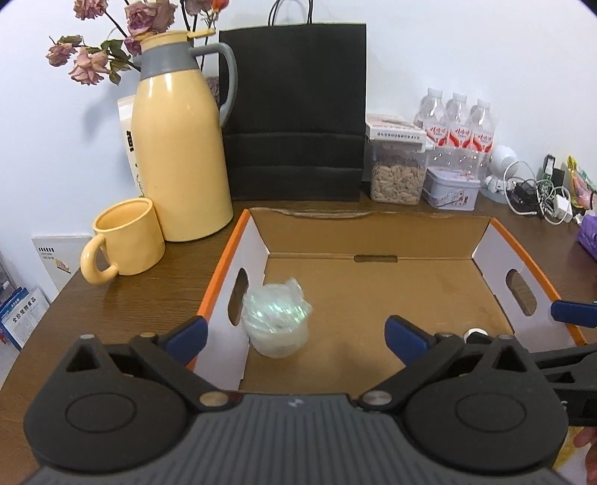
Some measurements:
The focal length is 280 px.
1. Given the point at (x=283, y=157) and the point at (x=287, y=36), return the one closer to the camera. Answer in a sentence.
That would be the point at (x=287, y=36).
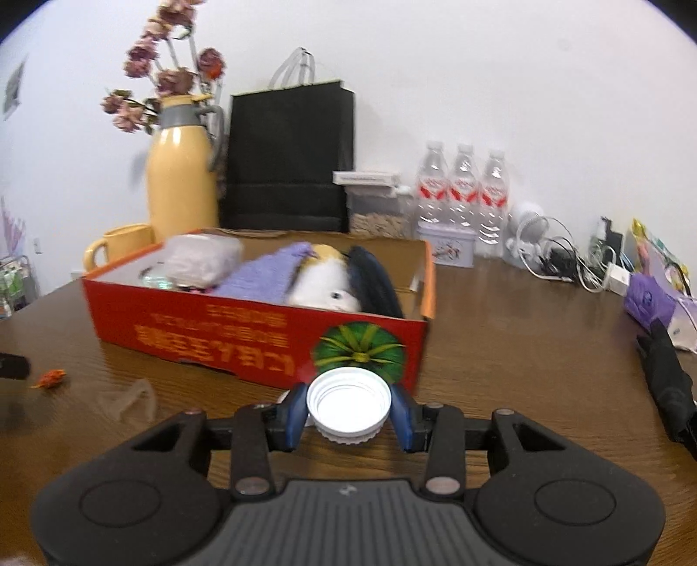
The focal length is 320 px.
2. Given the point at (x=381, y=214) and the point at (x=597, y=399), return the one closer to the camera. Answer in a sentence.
That would be the point at (x=597, y=399).
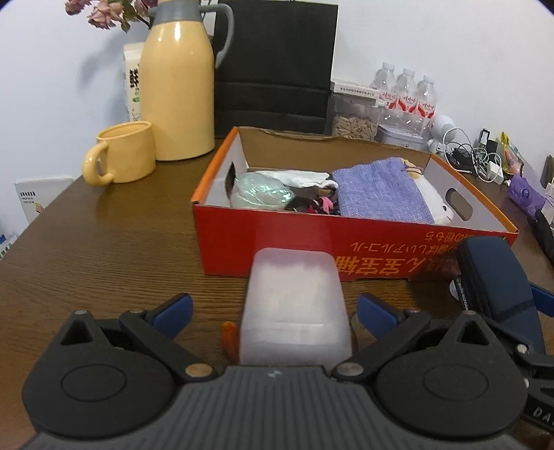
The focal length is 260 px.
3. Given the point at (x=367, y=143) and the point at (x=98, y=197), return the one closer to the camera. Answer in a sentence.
That would be the point at (x=98, y=197).
